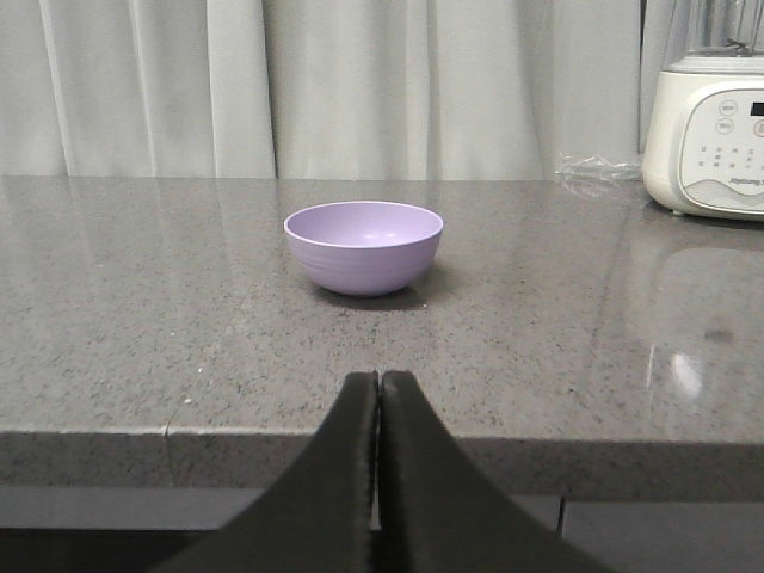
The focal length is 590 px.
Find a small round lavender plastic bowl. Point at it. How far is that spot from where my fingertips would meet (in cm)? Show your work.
Where the fingertips would meet: at (380, 415), depth ≈ 12.0 cm
Small round lavender plastic bowl: at (356, 247), depth ≈ 43.6 cm
Ahead = object depth - fingertip depth = 43.6 - 12.0 = 31.6 cm
Right of the fingertips ≈ -1.8 cm
Down from the fingertips ≈ -4.5 cm
Straight-line distance = sqrt(ahead^2 + right^2 + down^2) = sqrt(31.6^2 + (-1.8)^2 + (-4.5)^2) = 32.0 cm
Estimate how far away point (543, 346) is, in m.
0.41
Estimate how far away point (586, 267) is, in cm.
55.6
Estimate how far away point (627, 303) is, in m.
0.48
